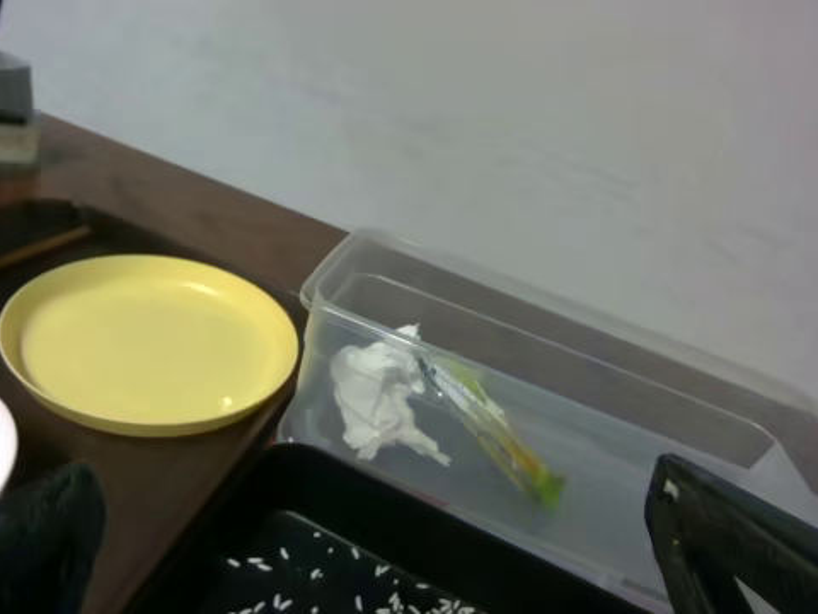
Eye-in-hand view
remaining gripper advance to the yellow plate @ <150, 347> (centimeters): 25.1
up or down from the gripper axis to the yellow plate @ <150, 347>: down
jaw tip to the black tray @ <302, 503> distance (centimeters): 20.9
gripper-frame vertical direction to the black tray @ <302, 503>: down
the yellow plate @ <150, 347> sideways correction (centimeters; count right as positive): -14.4
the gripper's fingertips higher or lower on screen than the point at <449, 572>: higher
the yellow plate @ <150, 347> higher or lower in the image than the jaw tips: higher
